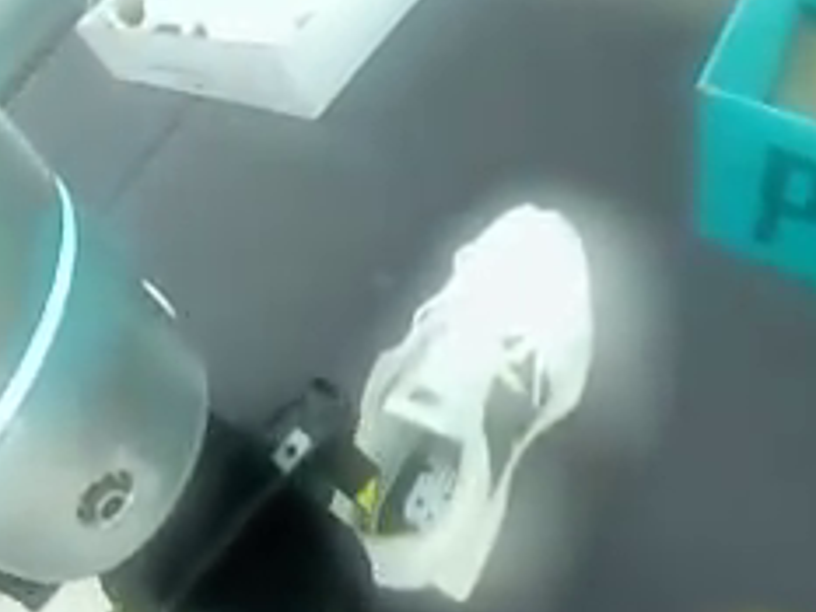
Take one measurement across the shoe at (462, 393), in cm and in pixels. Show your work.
Real span: about 11.8 cm
Edge pixels: (384, 350), (541, 437)
Span in the image = sqrt((541 - 384)^2 + (437 - 350)^2) = 179 px
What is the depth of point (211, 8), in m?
0.68
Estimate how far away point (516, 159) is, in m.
0.61
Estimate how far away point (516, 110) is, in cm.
63.3
